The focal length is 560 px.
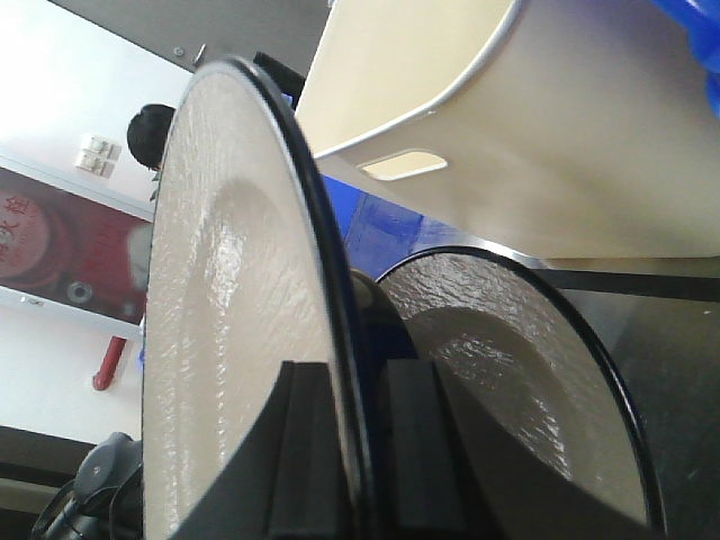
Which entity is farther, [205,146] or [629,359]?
[629,359]

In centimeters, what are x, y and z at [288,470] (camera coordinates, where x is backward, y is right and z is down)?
(-7.8, -1.0, 3.1)

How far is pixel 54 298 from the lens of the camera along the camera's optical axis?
2686 millimetres

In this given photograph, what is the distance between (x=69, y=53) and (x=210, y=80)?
3.09 m

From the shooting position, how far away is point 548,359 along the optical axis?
0.26m

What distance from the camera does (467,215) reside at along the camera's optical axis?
0.40 m

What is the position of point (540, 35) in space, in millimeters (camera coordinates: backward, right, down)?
(-210, 69, -83)

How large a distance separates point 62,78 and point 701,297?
3078mm

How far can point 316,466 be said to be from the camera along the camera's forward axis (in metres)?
0.08

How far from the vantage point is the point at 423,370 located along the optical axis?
0.10 meters

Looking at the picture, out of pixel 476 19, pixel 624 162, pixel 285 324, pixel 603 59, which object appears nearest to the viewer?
pixel 285 324

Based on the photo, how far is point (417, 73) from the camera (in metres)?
0.43

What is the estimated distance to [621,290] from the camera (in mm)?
389

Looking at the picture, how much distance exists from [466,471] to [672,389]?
1.018 feet

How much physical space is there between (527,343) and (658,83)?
0.13m

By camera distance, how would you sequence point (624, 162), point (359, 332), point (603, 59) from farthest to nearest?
point (624, 162)
point (603, 59)
point (359, 332)

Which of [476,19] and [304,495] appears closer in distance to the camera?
[304,495]

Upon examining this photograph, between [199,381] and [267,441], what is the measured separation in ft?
0.54

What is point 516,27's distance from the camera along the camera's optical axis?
20.8cm

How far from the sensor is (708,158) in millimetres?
255

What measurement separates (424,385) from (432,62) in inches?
14.71

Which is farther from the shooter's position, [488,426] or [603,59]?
[603,59]

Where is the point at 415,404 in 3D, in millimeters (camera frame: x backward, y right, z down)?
(-93, 10, 25)
